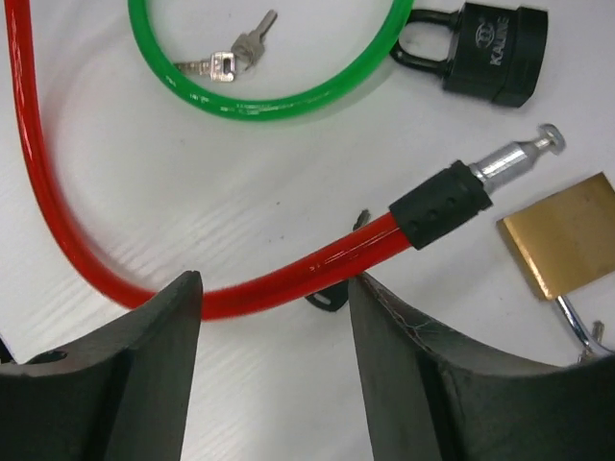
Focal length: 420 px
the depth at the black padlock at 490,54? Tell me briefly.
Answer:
Maybe 24.2 centimetres.
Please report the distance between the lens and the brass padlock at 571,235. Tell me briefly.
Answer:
Roughly 23.6 centimetres.
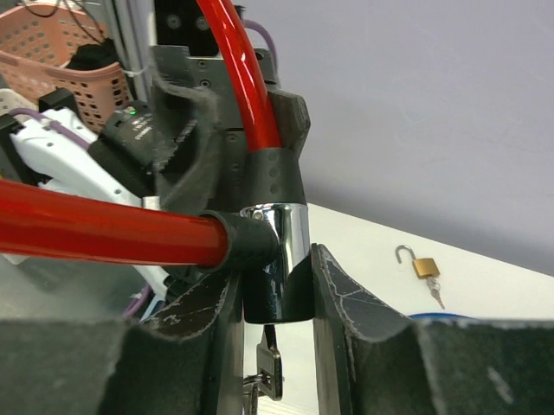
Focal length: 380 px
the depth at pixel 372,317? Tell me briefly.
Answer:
Maybe 7.6 centimetres.
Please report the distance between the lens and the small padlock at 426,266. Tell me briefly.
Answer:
Roughly 61.4 centimetres.
